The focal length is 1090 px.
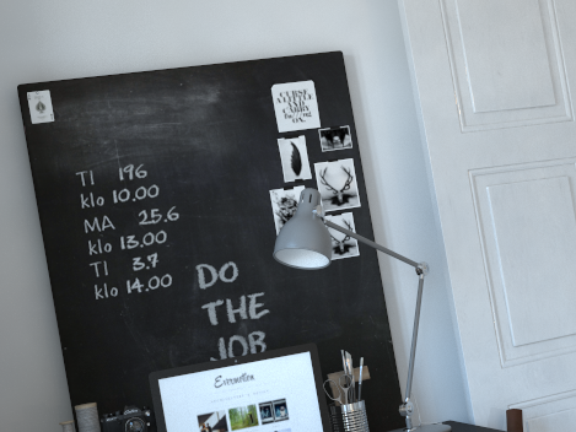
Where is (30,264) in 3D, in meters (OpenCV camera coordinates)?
(-0.72, 0.14, 3.11)

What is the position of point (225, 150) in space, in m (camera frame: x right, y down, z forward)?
(-0.18, -0.19, 3.21)

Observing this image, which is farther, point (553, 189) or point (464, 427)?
point (553, 189)

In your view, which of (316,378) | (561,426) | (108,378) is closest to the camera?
(316,378)

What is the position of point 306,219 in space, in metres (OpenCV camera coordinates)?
(0.05, 0.01, 2.77)

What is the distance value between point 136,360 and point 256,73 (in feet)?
2.98

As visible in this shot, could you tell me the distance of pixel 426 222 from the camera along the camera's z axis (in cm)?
338

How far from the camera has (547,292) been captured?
3305 millimetres

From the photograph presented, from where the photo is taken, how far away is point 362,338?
3.23m

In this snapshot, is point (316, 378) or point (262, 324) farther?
point (262, 324)

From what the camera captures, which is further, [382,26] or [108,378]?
[382,26]

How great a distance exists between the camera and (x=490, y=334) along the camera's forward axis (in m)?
3.21

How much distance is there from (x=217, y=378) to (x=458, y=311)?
795 mm

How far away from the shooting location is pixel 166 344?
3106mm

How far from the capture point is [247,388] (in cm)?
281

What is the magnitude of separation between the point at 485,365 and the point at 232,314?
30.1 inches

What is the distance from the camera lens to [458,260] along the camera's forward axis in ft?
10.5

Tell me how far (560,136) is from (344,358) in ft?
3.35

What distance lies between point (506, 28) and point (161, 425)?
5.29 ft

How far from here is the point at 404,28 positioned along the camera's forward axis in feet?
10.7

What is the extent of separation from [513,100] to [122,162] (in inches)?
47.3

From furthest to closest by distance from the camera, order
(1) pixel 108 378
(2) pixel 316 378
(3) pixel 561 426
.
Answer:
1. (3) pixel 561 426
2. (1) pixel 108 378
3. (2) pixel 316 378

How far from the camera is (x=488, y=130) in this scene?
10.8 feet
